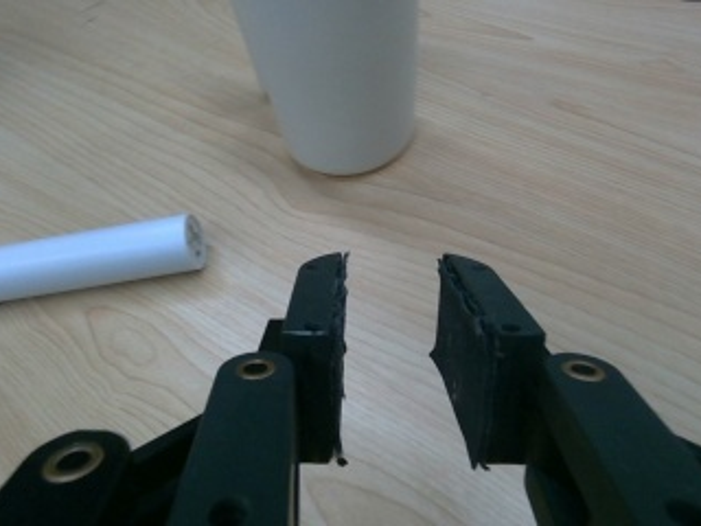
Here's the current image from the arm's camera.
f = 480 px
Report the depth value at the spot at (154, 183). (Unit: cm) Number only.
25.2
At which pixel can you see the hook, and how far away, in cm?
no hook visible
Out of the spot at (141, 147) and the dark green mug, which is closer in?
no dark green mug in view
Find the distance between the spot at (553, 191) and the camera. (Unit: cm) Number only.
21.6
Quick check: how far is the spot at (47, 395) from the mug seen at (336, 75), in cm? Number only.
17.1
